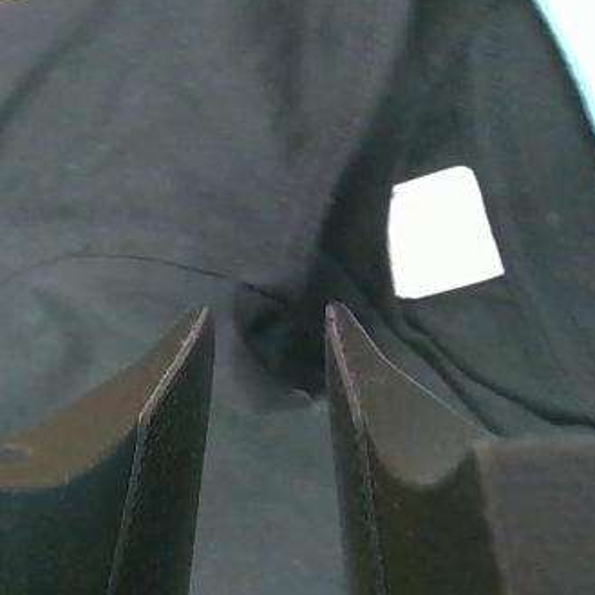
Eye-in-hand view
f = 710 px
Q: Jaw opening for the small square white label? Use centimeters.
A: Approx. 2.8 cm
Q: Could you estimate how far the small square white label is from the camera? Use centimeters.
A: Approx. 19.2 cm
